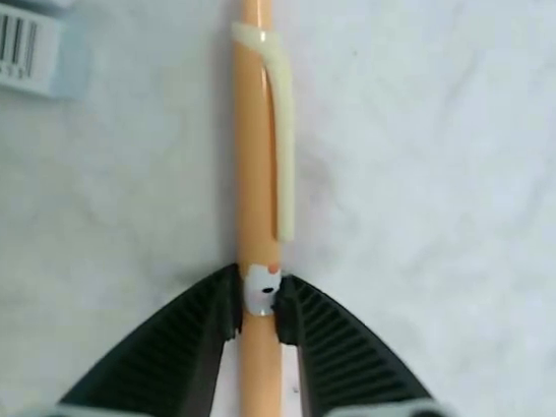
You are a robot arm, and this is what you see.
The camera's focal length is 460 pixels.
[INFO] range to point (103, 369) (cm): 9.0
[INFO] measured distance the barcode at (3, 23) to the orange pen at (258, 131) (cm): 6.3
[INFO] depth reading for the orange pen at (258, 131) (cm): 11.6
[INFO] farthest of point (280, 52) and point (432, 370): point (432, 370)
